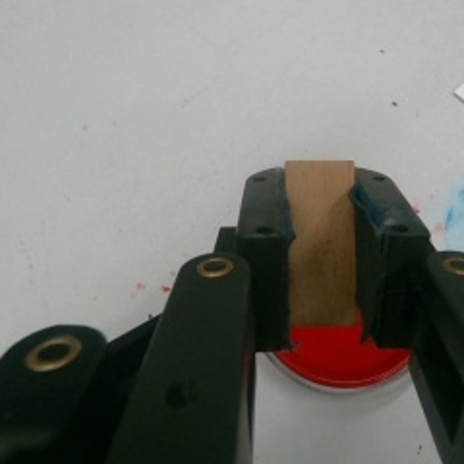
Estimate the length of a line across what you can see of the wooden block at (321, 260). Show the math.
True span ≈ 3.9 cm
Endpoints: (320, 161), (322, 323)
Span in pixels = √((322 - 320)² + (323 - 161)²) = 162 px
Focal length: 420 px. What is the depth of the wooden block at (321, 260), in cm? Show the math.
Depth = focal length · true span / span in pixels = 420 · 3.9 / 162 = 10.1 cm
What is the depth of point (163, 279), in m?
0.194
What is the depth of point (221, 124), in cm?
21.7
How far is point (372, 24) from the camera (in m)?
0.232
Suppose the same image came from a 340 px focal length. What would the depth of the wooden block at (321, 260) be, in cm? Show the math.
Depth = focal length · true span / span in pixels = 340 · 3.9 / 162 = 8.2 cm
